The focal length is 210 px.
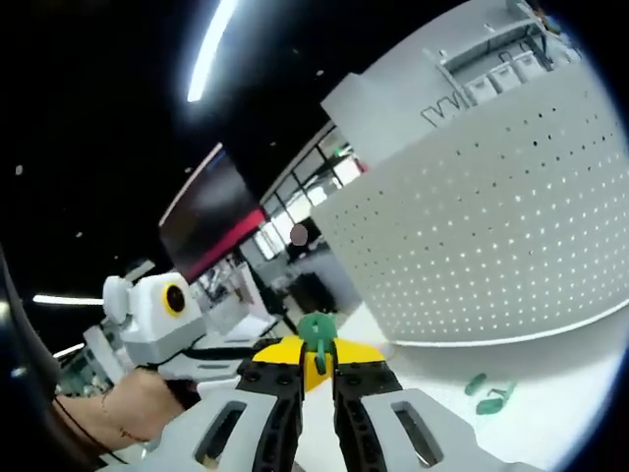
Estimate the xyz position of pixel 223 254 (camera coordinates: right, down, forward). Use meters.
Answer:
(-0.358, 0.041, 0.731)

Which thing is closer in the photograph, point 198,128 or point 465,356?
point 465,356

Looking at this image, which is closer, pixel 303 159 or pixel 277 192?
pixel 303 159

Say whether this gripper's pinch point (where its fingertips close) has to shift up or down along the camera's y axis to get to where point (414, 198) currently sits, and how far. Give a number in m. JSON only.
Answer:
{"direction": "up", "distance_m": 0.117}

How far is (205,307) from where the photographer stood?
169.50 inches

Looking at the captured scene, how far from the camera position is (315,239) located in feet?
9.351

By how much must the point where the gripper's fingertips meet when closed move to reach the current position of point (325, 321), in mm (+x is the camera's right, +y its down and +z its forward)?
(-7, -9, -8)

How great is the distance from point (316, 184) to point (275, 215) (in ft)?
6.254

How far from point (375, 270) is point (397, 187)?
0.545 ft

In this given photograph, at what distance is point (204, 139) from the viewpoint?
220.9 centimetres

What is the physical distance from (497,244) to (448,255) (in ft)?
0.258

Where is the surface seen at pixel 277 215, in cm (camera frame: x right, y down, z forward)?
(-114.7, -77.5, 575.0)

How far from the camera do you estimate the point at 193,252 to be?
77.4 centimetres

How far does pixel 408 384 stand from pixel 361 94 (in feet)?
10.022

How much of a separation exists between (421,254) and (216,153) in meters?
0.703

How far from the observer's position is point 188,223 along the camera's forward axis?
0.742 m

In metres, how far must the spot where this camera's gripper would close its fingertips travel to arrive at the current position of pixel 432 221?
0.211

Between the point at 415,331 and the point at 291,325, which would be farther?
the point at 291,325

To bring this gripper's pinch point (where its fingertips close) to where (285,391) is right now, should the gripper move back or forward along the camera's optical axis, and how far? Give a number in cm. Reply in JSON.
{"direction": "back", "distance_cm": 7.0}

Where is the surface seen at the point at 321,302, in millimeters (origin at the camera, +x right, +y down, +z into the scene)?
(42, 746, 2572)

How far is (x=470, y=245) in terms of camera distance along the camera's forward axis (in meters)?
0.228

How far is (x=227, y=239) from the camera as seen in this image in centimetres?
70.5

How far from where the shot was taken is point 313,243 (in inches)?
112.44

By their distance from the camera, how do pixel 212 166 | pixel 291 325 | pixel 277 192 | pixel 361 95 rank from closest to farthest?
pixel 212 166, pixel 291 325, pixel 361 95, pixel 277 192

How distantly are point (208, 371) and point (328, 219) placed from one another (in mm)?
327

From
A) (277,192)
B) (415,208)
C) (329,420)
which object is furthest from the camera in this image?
(277,192)

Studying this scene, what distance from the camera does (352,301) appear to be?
8.021 feet
